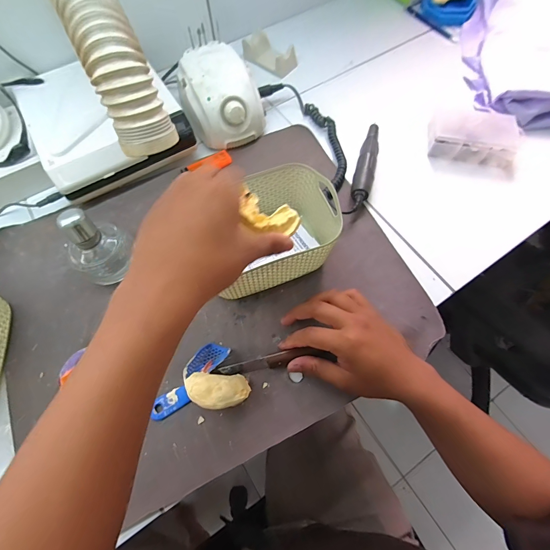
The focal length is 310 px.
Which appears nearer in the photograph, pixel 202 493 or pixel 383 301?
pixel 383 301

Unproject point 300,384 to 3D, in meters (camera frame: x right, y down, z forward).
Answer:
(0.029, 0.122, 0.348)

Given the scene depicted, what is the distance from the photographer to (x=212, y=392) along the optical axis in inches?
12.29

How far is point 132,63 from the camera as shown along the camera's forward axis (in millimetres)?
295

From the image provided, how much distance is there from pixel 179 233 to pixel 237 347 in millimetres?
189

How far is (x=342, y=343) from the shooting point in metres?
0.306

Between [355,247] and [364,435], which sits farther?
[364,435]

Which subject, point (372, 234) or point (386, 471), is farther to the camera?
point (386, 471)

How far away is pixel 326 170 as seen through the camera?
1.516ft

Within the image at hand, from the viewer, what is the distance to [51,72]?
45.7cm

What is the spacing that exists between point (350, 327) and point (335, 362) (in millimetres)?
46

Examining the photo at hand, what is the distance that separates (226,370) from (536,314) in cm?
85.7

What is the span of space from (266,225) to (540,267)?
883mm

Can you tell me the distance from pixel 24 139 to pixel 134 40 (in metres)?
0.235

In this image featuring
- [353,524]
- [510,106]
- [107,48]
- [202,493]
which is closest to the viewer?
[107,48]

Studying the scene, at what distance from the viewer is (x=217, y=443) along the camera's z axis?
0.323 m

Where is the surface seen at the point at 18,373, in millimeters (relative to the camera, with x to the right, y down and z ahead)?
(-289, 110, 351)

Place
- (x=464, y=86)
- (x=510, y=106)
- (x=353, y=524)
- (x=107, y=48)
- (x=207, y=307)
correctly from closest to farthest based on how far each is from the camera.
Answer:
(x=107, y=48) < (x=207, y=307) < (x=353, y=524) < (x=510, y=106) < (x=464, y=86)

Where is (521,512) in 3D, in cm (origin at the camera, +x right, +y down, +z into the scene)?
(23.5, 22.7, 29.8)

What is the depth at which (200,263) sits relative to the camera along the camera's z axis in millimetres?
211

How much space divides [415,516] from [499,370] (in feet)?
1.777

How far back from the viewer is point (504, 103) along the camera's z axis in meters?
0.478

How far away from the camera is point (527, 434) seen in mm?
1297
